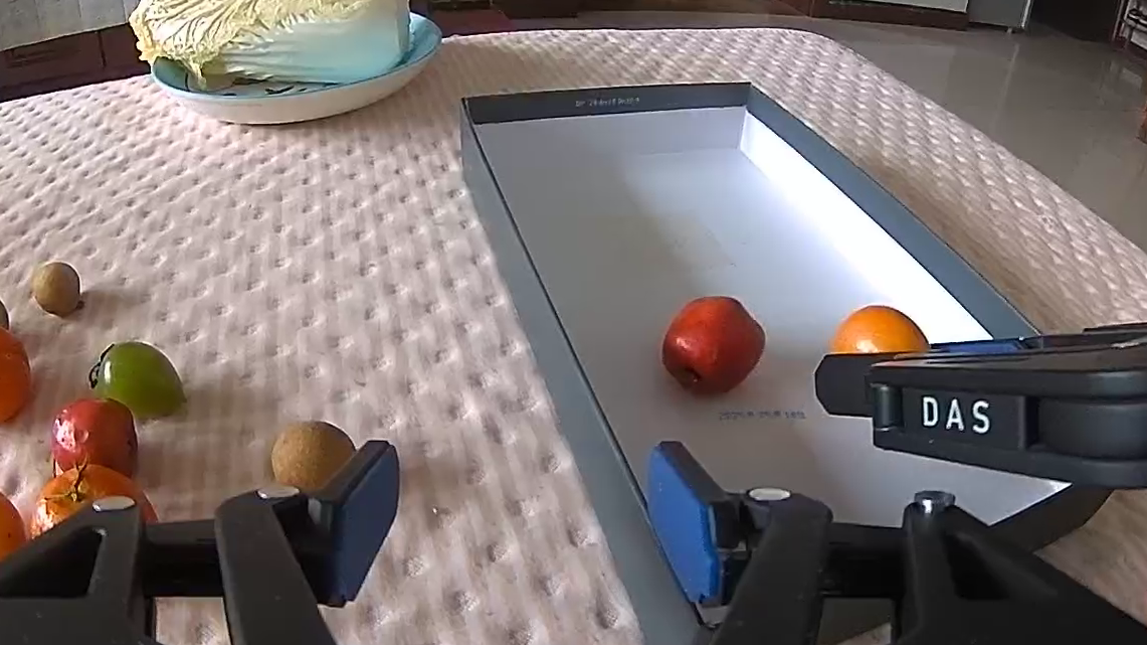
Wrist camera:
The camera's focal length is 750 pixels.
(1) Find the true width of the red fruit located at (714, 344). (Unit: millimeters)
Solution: I'd say 35 mm.
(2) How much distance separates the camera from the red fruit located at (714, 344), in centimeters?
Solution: About 25.0 cm.
